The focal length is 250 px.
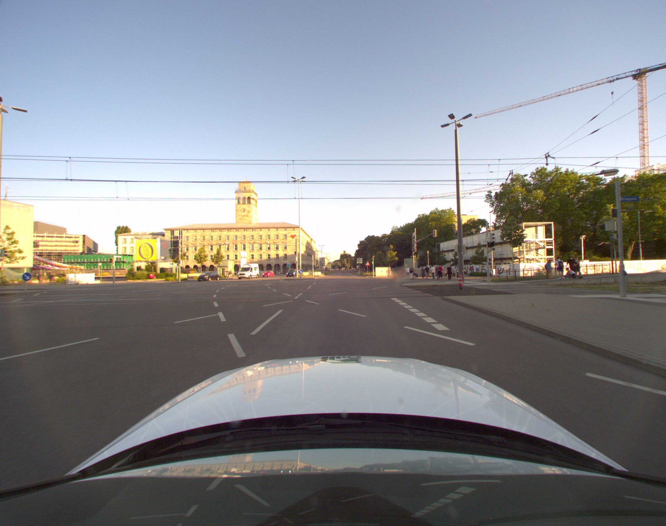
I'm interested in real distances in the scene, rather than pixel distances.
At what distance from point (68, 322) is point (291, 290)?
10.4 m

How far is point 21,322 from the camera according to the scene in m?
7.28

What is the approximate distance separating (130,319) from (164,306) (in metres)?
2.74

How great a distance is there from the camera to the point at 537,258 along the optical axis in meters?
40.3

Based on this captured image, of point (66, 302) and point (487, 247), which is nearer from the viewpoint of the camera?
point (66, 302)

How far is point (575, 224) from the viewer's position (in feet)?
157

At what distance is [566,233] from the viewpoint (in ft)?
165

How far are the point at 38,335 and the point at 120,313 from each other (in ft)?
8.50

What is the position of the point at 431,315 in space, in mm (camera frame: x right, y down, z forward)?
(2708, 1518, 7174)

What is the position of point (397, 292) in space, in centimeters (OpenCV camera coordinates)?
(329, 167, 1362)

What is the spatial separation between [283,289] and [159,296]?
280 inches

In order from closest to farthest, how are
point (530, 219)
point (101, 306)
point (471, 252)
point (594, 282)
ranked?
point (101, 306) → point (594, 282) → point (530, 219) → point (471, 252)

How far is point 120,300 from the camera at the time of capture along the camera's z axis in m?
12.3

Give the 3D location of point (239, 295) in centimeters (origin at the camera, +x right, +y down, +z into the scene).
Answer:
(-547, 185, 1385)

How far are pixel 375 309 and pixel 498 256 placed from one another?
48551 millimetres

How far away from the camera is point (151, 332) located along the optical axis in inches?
233

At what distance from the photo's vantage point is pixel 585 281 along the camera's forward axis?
17571 millimetres

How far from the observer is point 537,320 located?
18.9 feet

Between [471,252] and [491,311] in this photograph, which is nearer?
[491,311]

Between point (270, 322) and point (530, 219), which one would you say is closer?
point (270, 322)

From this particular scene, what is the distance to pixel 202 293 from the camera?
50.0ft

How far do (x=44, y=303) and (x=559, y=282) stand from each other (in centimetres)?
2980

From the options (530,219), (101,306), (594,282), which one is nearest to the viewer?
(101,306)
